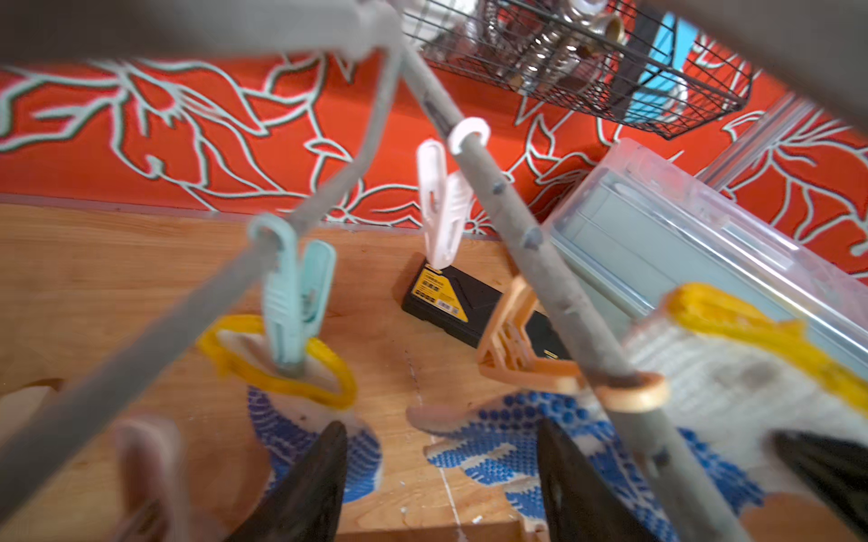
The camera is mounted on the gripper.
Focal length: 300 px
**State whether the black case at 474,303 appears left or right of the gripper.**
right

**Quick one: fingertip distance to the yellow label at 434,288 (inches)? A rough figure will do.**
about 12 in

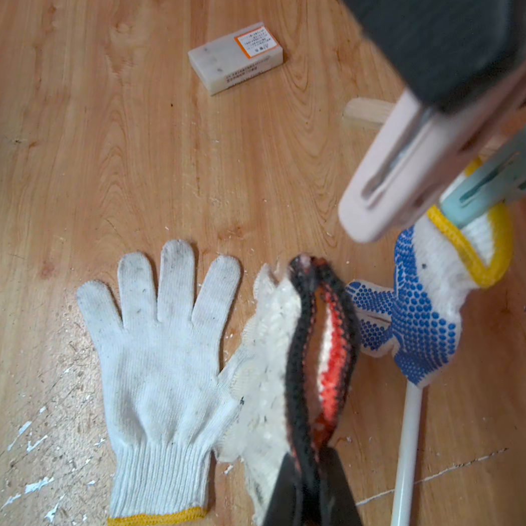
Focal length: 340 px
**State whether the clipped dotted glove at 417,311 appears left or right of the gripper.**
right

**Quick one: fingertip distance to the pink clip at 399,173 (inches)? A rough figure will do.**
about 3 in

